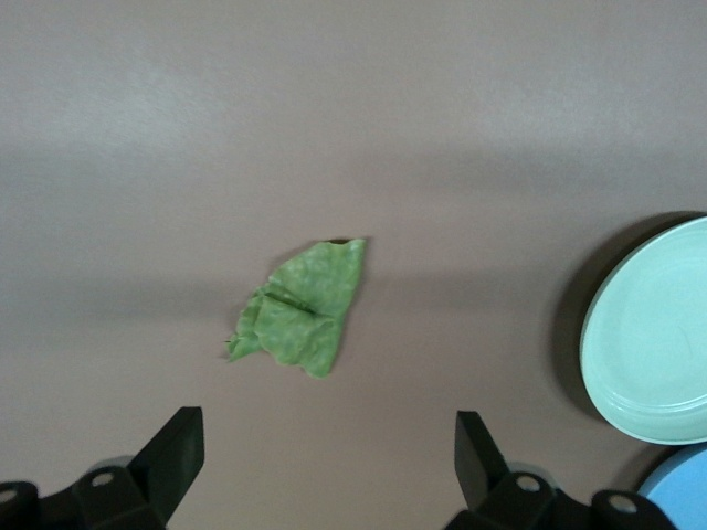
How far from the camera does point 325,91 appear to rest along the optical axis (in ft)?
0.956

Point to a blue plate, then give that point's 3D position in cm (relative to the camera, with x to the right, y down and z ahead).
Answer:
(681, 493), at (30.0, 20.7, 39.4)

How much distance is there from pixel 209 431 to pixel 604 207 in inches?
14.52

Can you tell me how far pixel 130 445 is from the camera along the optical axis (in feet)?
1.200

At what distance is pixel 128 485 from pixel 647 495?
44.8 cm

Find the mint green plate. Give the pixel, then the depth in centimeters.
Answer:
(651,332), 34.3 centimeters

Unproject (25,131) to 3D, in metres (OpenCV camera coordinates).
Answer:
(-0.226, -0.094, 0.289)

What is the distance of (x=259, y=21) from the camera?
27.7 centimetres

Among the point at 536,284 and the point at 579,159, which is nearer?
the point at 579,159

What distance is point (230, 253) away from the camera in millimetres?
321

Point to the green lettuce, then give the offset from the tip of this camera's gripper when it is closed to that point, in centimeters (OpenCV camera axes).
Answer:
[301,309], offset (-3.2, -3.2, 16.1)

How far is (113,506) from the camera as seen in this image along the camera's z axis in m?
0.093

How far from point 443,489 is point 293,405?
0.540ft

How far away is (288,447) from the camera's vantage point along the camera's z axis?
374mm

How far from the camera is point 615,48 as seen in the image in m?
0.292

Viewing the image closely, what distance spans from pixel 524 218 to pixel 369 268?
12.3 centimetres

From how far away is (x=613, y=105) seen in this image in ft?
0.994

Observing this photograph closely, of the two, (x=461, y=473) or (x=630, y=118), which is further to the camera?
(x=630, y=118)

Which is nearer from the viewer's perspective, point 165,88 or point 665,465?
point 165,88

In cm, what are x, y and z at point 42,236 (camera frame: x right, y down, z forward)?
(-23.0, -2.4, 31.0)
